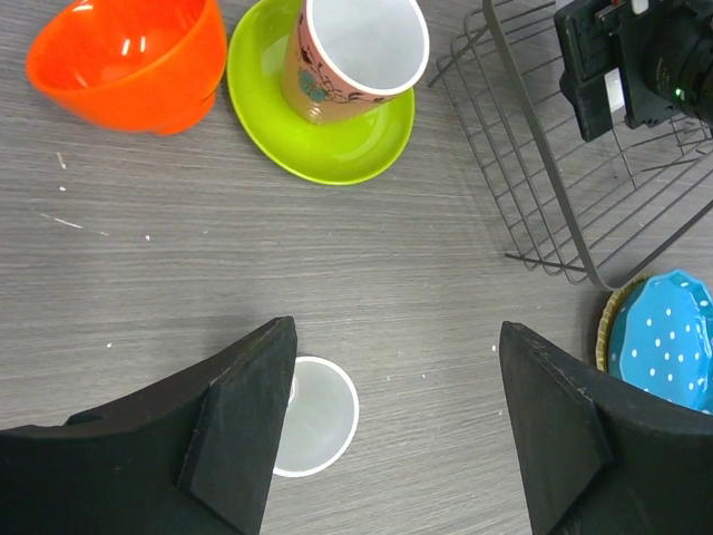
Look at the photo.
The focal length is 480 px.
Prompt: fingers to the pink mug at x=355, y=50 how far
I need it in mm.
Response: approx. 263 millimeters

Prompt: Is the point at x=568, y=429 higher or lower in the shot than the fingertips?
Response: lower

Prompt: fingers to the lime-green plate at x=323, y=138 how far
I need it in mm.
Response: approx. 267 millimeters

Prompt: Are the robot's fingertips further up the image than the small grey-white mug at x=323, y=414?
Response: yes

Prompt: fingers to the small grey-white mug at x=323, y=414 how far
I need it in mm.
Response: approx. 184 millimeters

